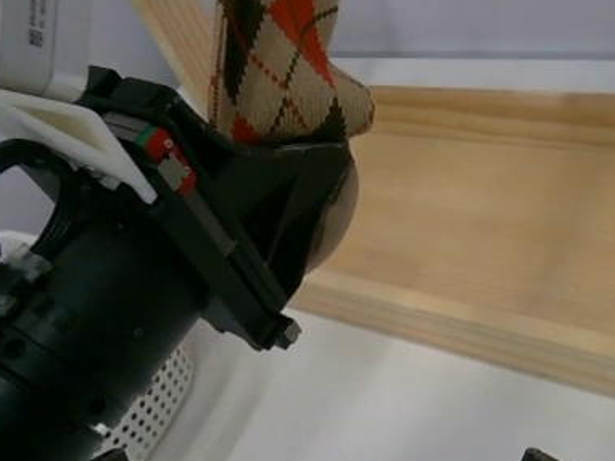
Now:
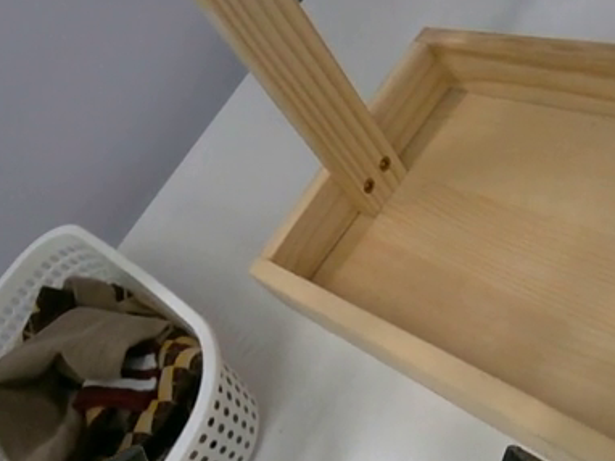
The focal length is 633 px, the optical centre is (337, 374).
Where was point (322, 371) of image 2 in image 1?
hidden
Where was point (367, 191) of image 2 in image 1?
hidden
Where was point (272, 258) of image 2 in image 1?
hidden
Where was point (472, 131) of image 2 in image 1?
hidden
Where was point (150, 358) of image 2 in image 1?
hidden
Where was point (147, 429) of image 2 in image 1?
hidden
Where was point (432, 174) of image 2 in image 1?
hidden
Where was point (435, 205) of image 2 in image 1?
hidden
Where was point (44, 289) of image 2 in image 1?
out of view
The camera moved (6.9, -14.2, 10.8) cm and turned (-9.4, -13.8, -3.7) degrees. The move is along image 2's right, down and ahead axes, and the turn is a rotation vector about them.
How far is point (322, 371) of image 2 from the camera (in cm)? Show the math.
In image 1: hidden, so can't triangulate
Estimated depth ≈ 46.2 cm
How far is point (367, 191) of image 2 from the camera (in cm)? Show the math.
In image 1: hidden, so can't triangulate
Estimated depth ≈ 48.2 cm
